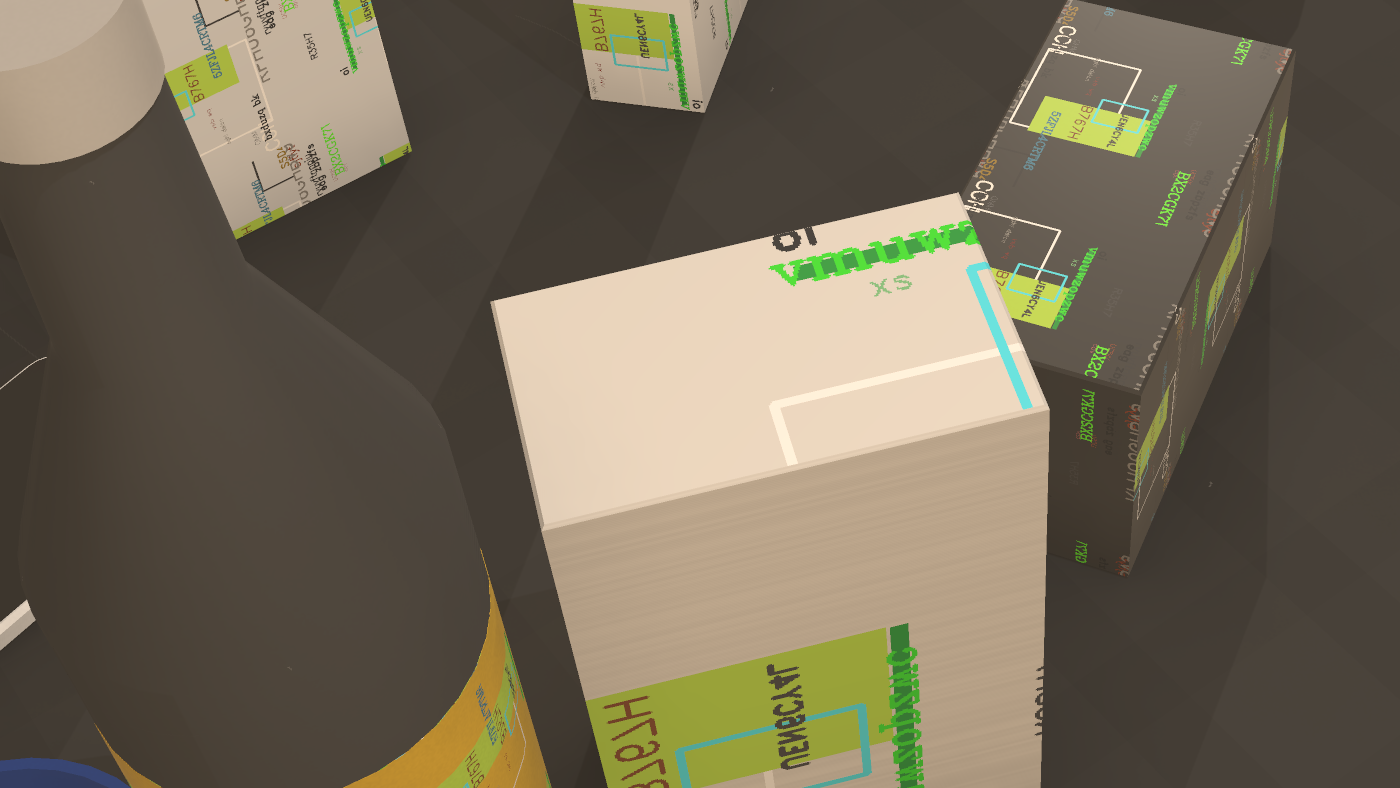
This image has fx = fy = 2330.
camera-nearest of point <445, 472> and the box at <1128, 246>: Point <445, 472>
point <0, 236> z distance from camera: 72 cm
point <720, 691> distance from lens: 48 cm
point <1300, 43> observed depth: 71 cm
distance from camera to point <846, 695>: 49 cm
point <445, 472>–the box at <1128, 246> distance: 23 cm
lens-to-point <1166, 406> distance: 58 cm
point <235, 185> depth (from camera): 69 cm
